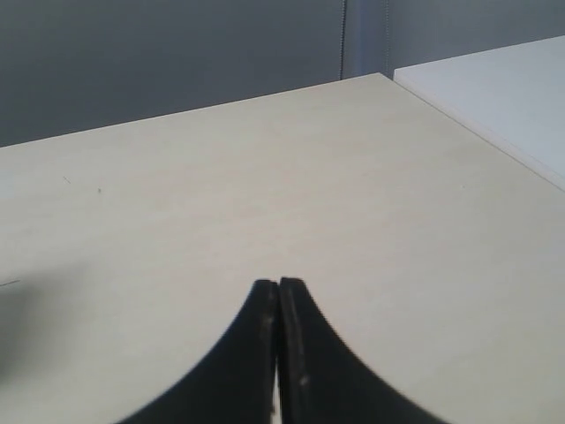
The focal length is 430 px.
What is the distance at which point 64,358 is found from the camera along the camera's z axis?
1.044 feet

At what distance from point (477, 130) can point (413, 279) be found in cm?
26.9

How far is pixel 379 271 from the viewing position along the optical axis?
1.177ft

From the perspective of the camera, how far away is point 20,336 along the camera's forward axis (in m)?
0.337

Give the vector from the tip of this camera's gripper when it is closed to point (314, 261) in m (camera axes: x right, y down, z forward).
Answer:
(0.029, 0.025, 0.254)

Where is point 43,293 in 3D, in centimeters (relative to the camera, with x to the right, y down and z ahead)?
(-20.1, 8.4, 37.2)

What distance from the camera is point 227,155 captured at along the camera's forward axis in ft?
1.740

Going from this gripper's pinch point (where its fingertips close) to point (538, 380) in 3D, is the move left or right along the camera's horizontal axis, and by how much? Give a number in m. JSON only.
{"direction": "right", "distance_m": 0.162}

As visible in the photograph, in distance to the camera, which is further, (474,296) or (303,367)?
(474,296)

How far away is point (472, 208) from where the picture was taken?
413mm

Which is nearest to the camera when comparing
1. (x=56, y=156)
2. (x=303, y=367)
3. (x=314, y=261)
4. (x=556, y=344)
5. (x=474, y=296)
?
(x=303, y=367)

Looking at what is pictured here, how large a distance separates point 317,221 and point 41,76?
0.634 meters

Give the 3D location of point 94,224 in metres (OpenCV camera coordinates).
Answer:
(-0.189, 0.030, 0.443)

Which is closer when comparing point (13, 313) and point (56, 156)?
point (13, 313)

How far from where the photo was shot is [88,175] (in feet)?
1.713

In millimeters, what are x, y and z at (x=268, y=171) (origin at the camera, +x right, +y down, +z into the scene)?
(-14, -26, 494)

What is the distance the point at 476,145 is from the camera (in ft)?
1.644

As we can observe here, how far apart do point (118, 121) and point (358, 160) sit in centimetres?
55.6

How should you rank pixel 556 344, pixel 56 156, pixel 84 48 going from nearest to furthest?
pixel 556 344, pixel 56 156, pixel 84 48

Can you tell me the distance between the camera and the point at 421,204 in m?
0.425

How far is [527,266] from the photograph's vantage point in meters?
0.350

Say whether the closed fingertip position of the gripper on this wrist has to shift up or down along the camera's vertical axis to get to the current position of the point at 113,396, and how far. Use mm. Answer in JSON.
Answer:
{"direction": "down", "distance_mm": 101}

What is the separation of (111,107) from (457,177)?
2.155 feet

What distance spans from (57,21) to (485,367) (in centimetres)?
79.5

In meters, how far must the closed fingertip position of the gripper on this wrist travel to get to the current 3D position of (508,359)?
0.237

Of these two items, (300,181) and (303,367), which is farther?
(300,181)

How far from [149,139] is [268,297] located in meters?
0.521
